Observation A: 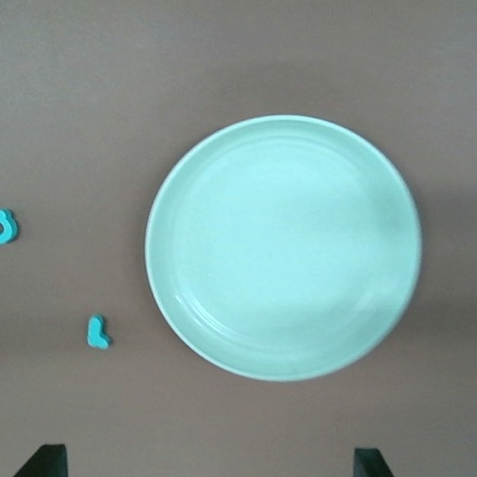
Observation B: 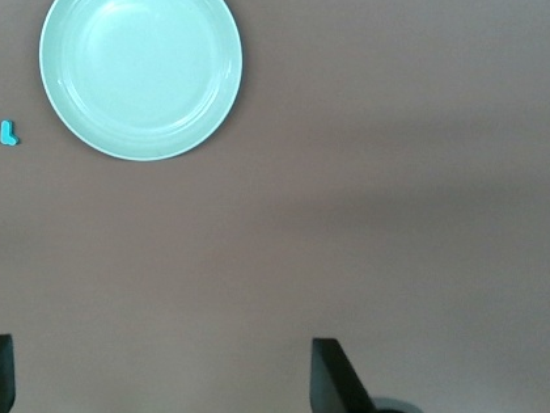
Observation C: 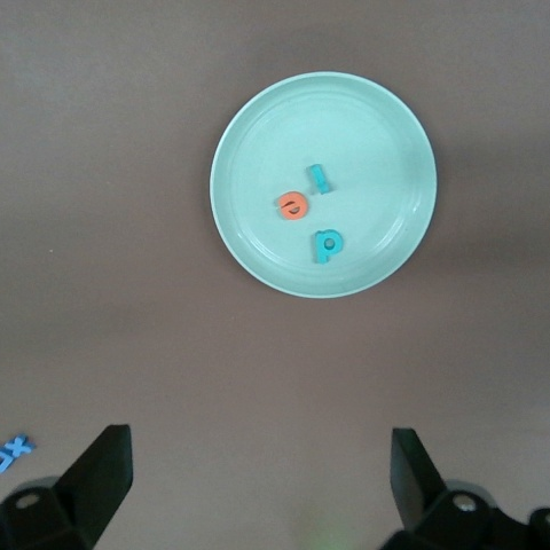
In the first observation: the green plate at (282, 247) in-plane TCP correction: 4.0cm right, 6.1cm up
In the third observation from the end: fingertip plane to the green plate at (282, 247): 21.8cm
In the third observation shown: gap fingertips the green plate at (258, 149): 28.8cm
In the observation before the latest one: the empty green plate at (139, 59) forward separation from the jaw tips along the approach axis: 37.2cm
